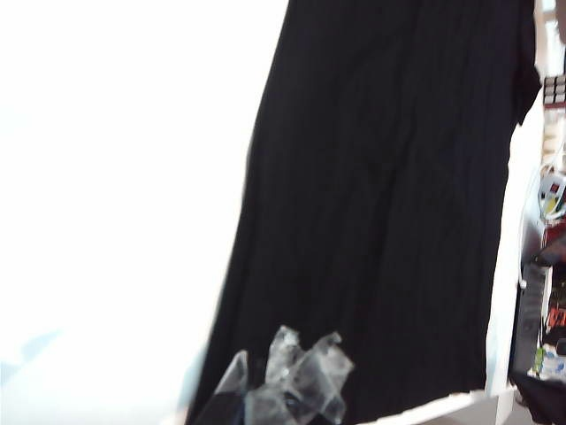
For the point at (380,37) and the point at (249,61), how much farther from the camera is the first? Answer in inches. Roughly is fine. Say it as you would aloud.
three inches
Estimate the distance that separates the point at (249,61) and the point at (232,236). Answer in inches. Roughly is fine. Say it as you would aloud.
three inches
Judging from the image, how far is the point at (71,247) from the point at (380,37)? Answer in inches. Roughly is fine. Say it as you would aloud.
eight inches
Between the point at (293,86) and the point at (125,50), what's the distance? Answer in inches. Roughly is fine. Say it as you would aloud.
three inches
Which one is less deep in the scene, the point at (263,44) or the point at (71,247)?
the point at (71,247)
